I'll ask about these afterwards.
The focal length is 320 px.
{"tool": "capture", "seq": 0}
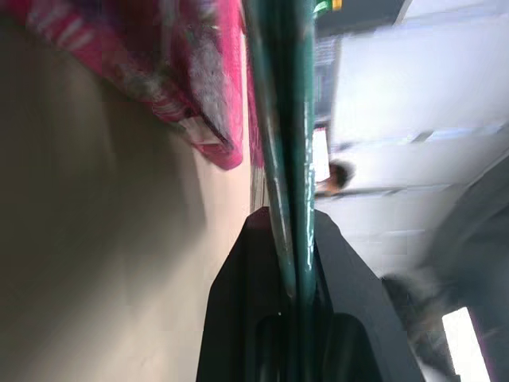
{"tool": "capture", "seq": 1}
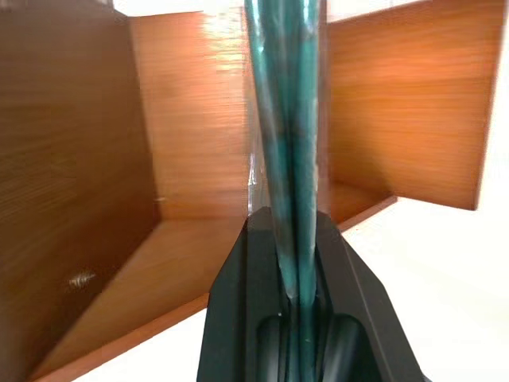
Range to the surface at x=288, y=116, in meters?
0.064 metres
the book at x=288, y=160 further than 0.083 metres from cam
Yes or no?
no
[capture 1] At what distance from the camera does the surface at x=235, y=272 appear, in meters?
0.069 metres
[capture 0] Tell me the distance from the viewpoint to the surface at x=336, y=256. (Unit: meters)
0.069 metres
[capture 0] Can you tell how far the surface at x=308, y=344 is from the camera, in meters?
0.063 metres
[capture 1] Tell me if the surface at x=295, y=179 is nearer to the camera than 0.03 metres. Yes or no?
no
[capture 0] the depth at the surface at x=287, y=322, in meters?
0.063 metres
